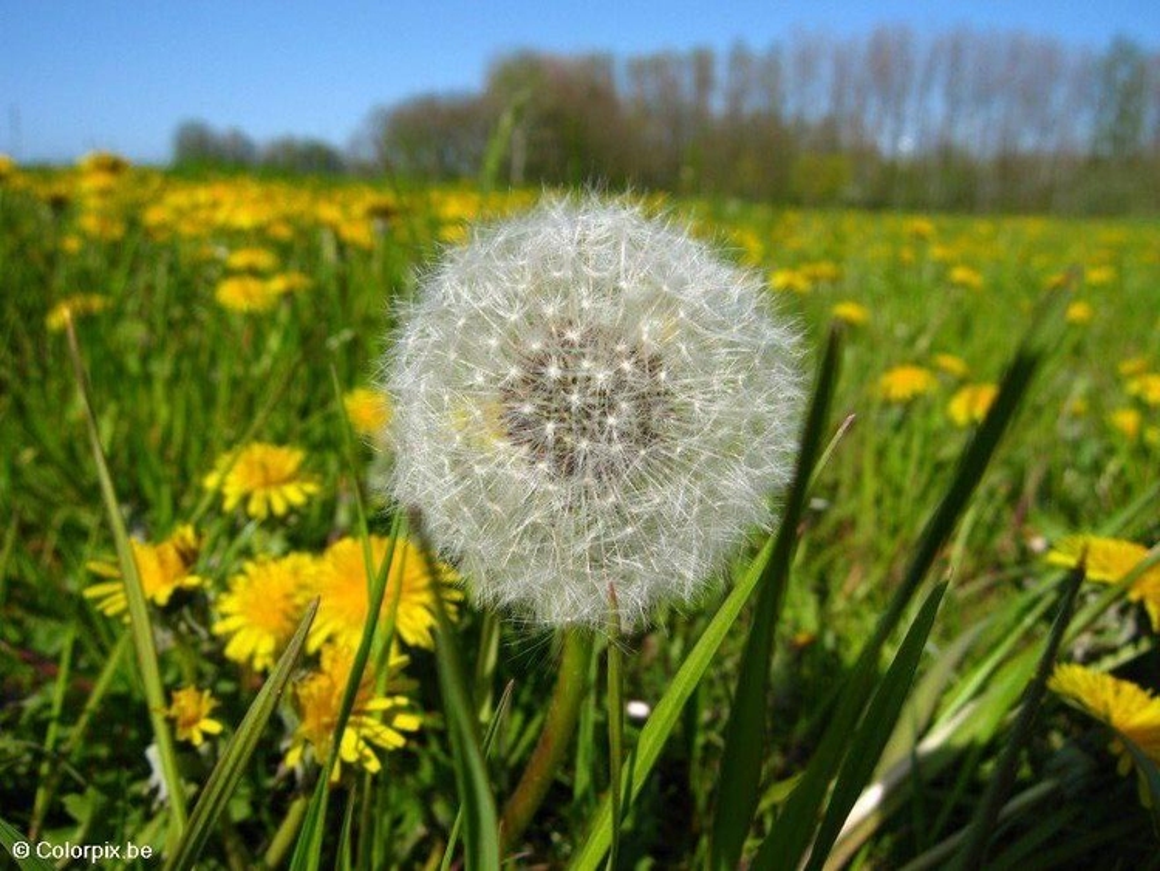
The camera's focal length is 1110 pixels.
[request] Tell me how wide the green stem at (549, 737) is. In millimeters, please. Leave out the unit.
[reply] 4
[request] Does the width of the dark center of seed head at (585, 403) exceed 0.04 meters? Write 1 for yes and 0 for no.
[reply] 0
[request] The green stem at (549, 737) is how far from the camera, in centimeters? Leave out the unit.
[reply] 13.4
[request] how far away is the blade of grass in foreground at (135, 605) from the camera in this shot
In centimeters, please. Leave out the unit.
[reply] 13.3
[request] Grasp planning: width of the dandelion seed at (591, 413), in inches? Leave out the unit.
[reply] 1.9
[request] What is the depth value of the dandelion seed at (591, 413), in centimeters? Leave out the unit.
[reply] 13.4
